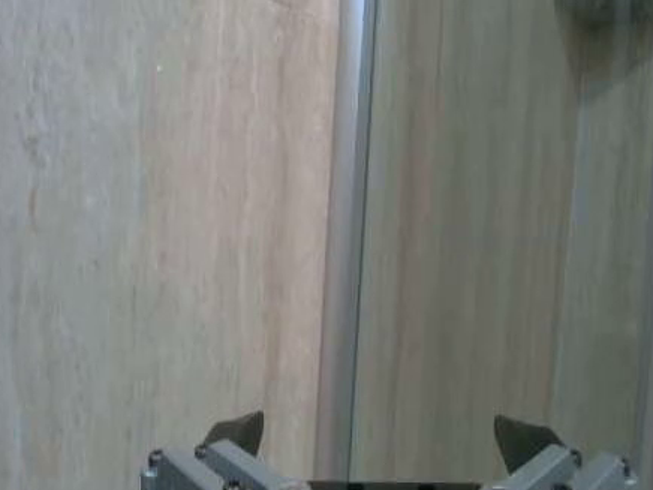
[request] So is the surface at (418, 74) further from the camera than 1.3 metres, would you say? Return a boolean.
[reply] False
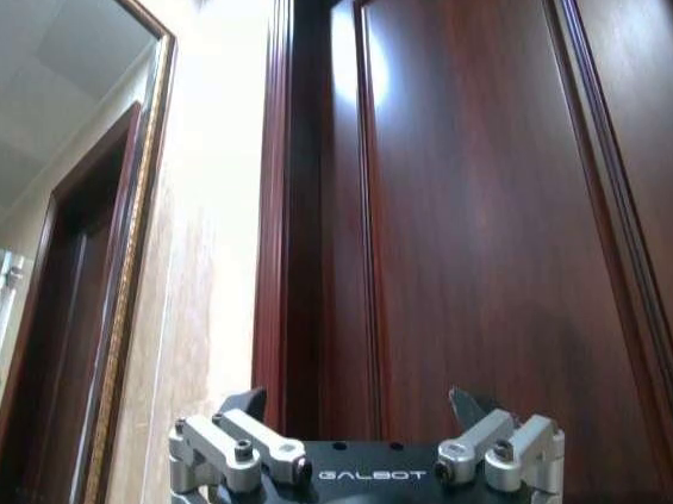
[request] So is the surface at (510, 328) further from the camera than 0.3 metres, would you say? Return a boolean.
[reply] True
